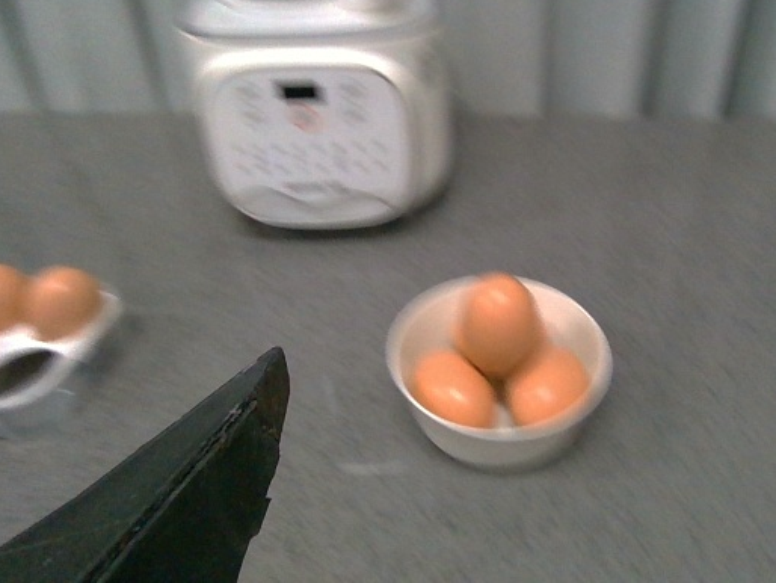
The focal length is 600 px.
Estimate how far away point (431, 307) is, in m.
0.361
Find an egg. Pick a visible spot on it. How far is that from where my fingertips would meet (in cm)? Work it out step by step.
Where the fingertips would meet: pixel (522, 363), depth ~ 10.0 cm
Egg: pixel (449, 387), depth ~ 31.2 cm
Forward = object depth - fingertip depth = 31.2 - 10.0 = 21.2 cm
Right of the fingertips ~ -2.2 cm
Down from the fingertips ~ 6.0 cm
Straight-line distance = sqrt(forward**2 + right**2 + down**2) = sqrt(21.2**2 + (-2.2)**2 + 6.0**2) = 22.1 cm
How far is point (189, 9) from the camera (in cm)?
44.8
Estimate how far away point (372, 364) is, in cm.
37.9
